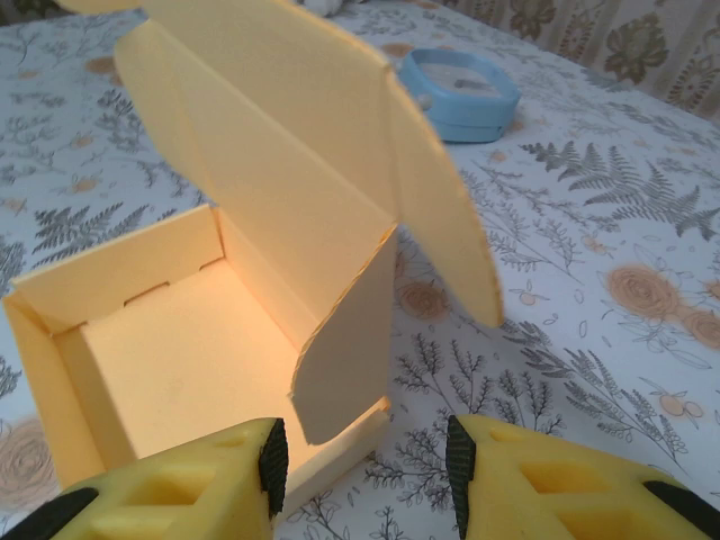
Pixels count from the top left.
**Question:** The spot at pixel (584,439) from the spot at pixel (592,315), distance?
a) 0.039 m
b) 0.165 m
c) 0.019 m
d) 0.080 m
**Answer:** d) 0.080 m

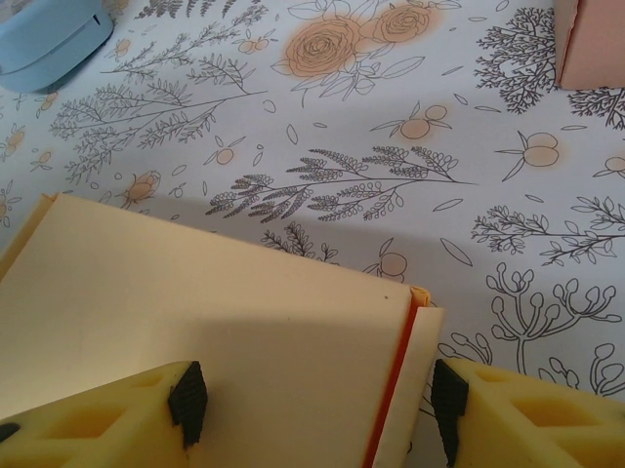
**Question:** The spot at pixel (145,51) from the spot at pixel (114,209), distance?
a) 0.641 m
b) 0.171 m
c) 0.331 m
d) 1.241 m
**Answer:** b) 0.171 m

